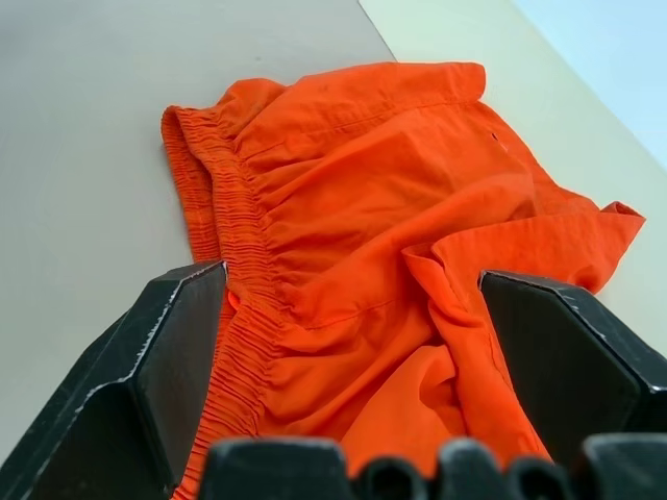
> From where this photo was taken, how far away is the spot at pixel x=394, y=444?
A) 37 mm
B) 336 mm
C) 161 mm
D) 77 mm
C
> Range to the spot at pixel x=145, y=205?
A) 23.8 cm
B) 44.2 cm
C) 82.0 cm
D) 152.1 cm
A
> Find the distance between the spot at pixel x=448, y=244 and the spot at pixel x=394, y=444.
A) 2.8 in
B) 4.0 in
B
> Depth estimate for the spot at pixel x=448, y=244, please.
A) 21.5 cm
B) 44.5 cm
A
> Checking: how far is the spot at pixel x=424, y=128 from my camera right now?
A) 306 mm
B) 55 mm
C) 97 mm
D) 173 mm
A
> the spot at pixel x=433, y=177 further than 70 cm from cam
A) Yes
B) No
B
